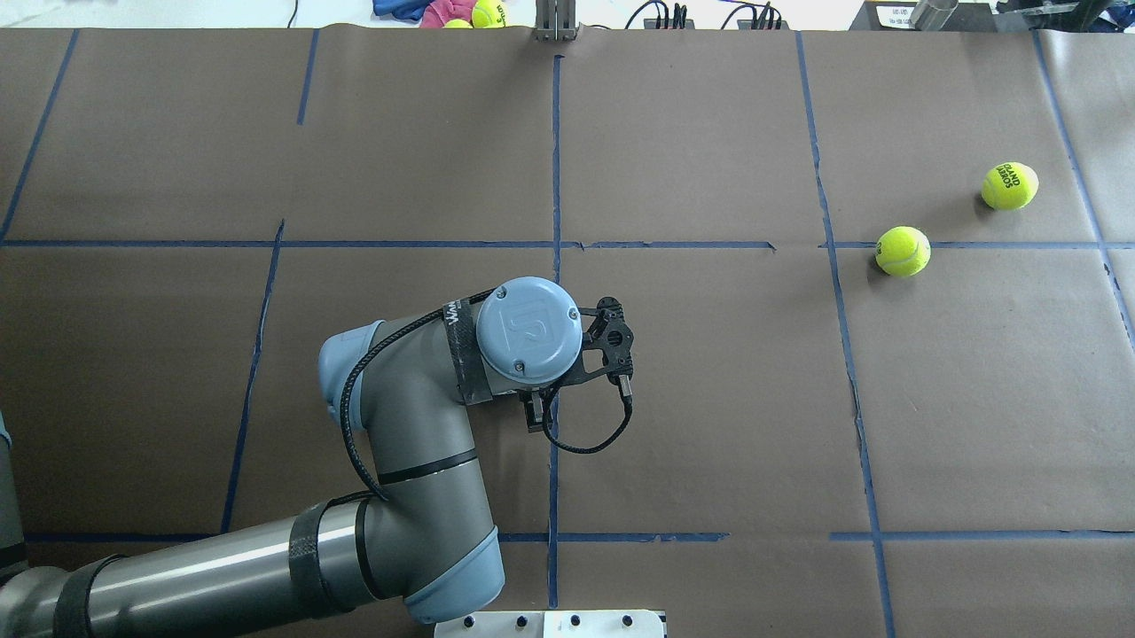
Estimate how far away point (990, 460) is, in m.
0.79
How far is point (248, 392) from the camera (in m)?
0.82
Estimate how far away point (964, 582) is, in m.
0.74
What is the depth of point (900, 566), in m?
0.75
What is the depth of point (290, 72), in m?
1.00
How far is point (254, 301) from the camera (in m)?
0.86
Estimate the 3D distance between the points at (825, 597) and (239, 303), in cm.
84.5
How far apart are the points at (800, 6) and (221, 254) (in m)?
1.12
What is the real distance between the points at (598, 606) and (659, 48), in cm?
84.8
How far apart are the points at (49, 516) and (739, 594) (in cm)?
84.1
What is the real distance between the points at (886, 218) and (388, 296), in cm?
73.1
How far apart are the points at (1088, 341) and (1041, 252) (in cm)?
13.9
